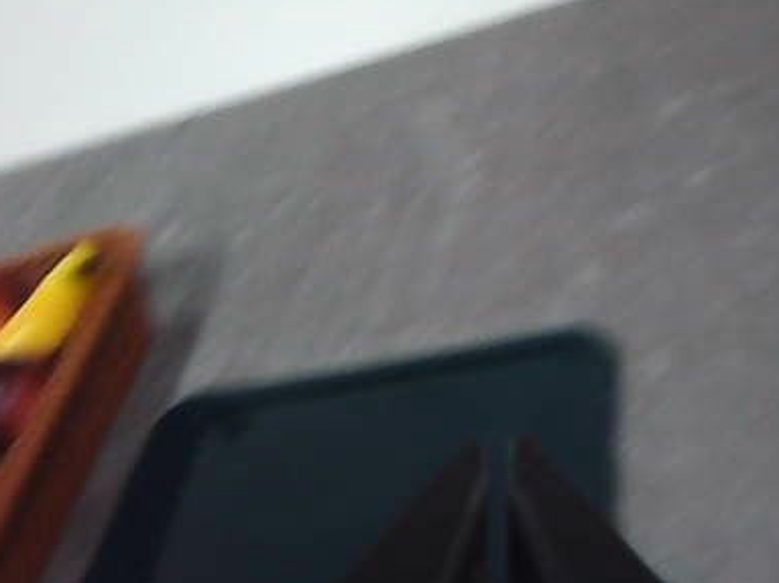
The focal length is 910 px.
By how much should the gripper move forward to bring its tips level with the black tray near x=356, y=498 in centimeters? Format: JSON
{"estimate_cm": 25.8}
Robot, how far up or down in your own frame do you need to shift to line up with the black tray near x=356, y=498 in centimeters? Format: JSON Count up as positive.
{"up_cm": -19.5}
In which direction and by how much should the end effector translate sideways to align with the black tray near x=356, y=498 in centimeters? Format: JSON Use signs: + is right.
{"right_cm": -6.4}
